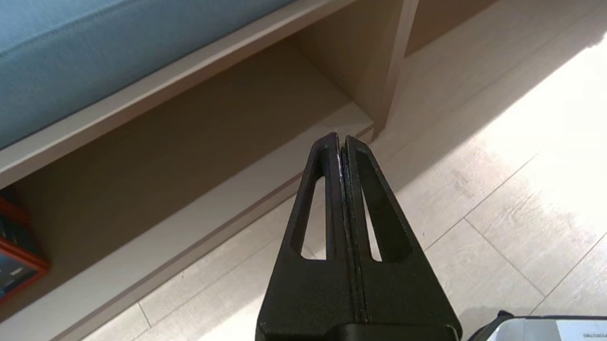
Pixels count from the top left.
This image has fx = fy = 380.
**Who is nearer to the camera, the blue cushion at (82, 21) or point (24, 228)?**
blue cushion at (82, 21)

**Who is nearer to the camera, point (412, 194) or point (127, 254)?**
point (127, 254)

**What's the depth to point (531, 299), in meters? Digits only.**
0.679

**Give me the range from the camera to point (513, 231). Answer in meters. Digits only.**
0.742

